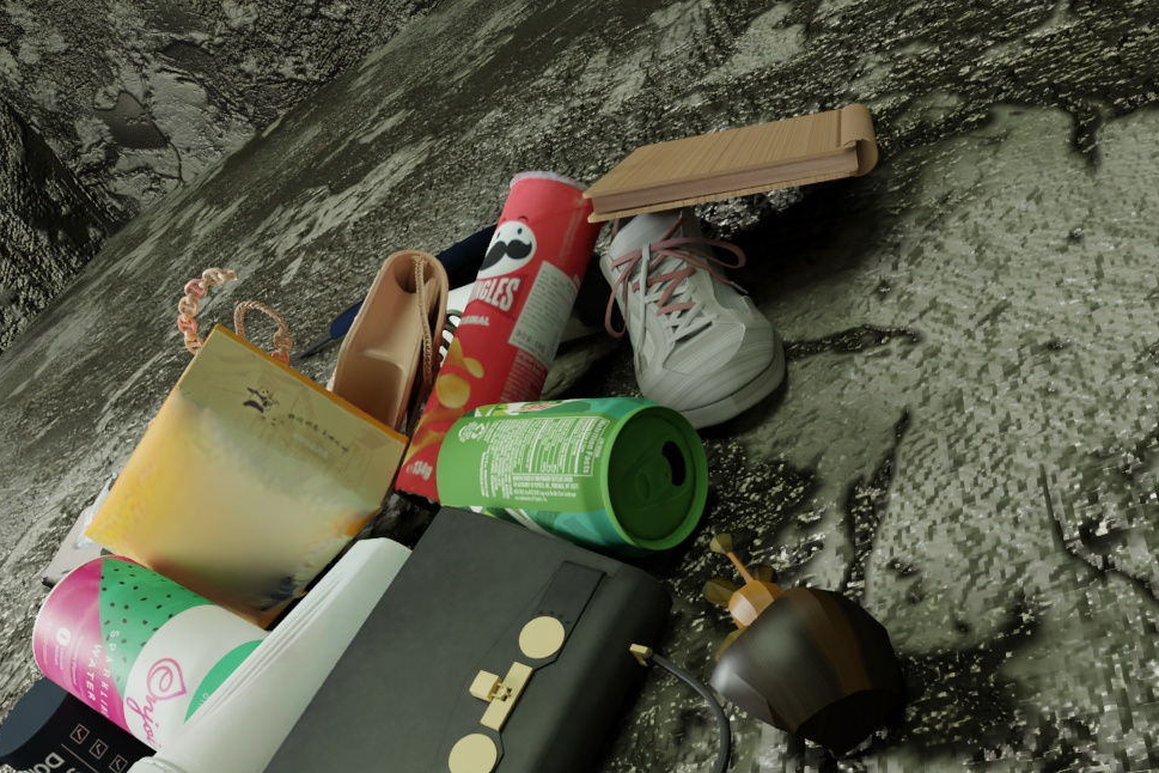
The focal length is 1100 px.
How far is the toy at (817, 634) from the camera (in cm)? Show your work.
Opposite edges: (703, 594), (903, 702)
Real size across the view ≈ 9.2 cm
Apparent size = √((903 - 703)² + (702 - 594)²) = 227 px
Distance from the camera = focal length × real size / apparent size = 1100 × 9.2 / 227 = 44.6 cm
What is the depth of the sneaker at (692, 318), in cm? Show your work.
Opposite edges: (642, 214), (733, 417)
Real size across the view ≈ 14.0 cm
Apparent size = √((733 - 642)² + (417 - 214)²) = 222 px
Distance from the camera = focal length × real size / apparent size = 1100 × 14.0 / 222 = 69.4 cm
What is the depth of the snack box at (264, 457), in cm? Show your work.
Opposite edges: (315, 381), (189, 590)
Real size across the view ≈ 16.1 cm
Apparent size = √((315 - 189)² + (590 - 381)²) = 244 px
Distance from the camera = focal length × real size / apparent size = 1100 × 16.1 / 244 = 72.6 cm
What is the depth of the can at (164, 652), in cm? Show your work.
Opposite edges: (55, 585), (212, 694)
Real size across the view ≈ 11.8 cm
Apparent size = √((212 - 55)² + (694 - 585)²) = 191 px
Distance from the camera = focal length × real size / apparent size = 1100 × 11.8 / 191 = 68.0 cm
